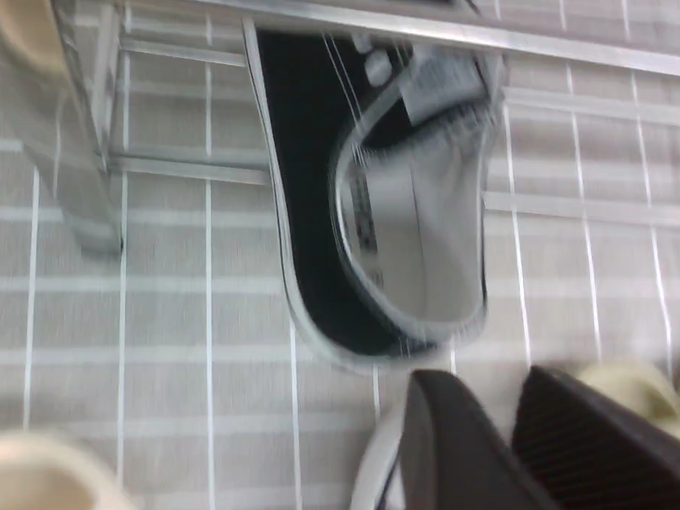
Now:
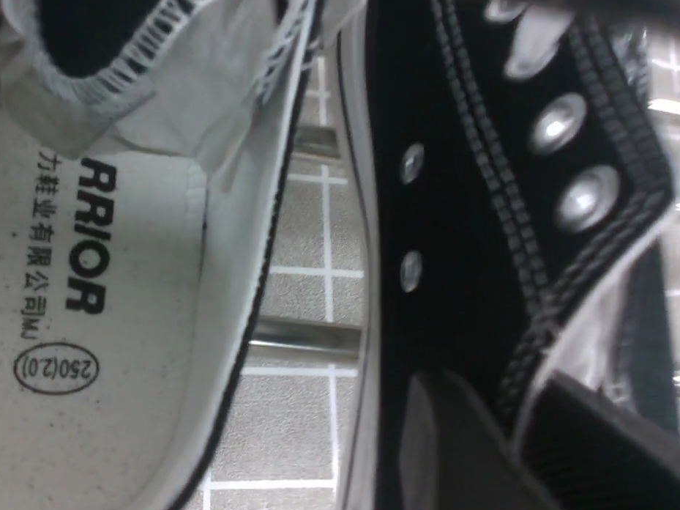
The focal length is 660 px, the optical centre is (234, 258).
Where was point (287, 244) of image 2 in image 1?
hidden
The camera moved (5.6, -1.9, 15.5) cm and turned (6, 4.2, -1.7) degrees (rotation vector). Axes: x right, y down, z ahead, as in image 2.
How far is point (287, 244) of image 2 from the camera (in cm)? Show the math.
Match in image 1: hidden, so can't triangulate
Depth by eye ≈ 26.6 cm
